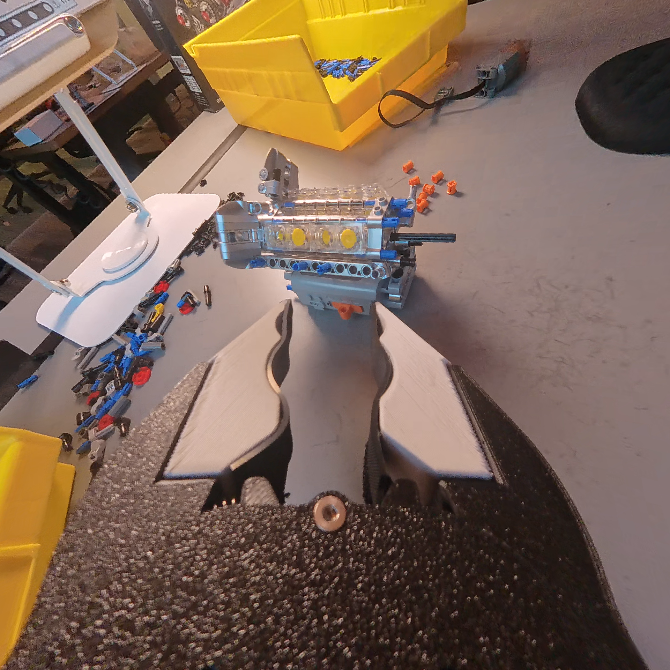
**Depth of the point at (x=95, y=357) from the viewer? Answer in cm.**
It's 27.1cm away.

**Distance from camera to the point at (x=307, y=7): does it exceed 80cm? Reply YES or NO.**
NO.

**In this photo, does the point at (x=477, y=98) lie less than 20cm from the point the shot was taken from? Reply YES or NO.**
NO.

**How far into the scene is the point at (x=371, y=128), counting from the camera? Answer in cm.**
It's roughly 32.4cm from the lens.

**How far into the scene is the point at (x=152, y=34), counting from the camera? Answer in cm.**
138.5cm.

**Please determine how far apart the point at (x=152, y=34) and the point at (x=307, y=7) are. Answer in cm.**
I get 160.9cm.

